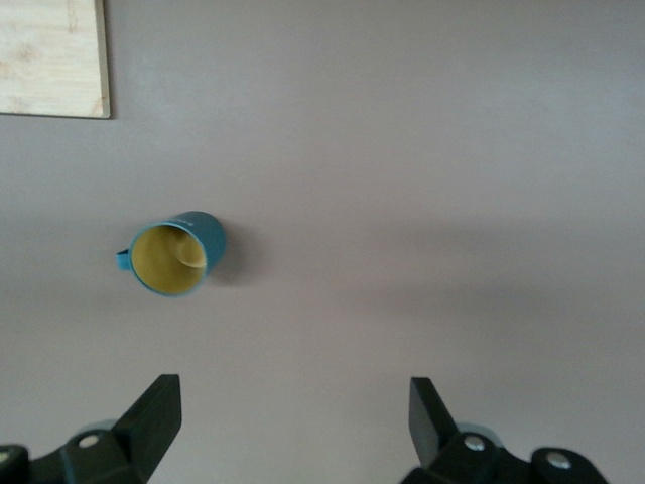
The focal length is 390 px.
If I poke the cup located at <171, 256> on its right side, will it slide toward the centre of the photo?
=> no
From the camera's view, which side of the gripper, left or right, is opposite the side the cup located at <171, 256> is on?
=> right
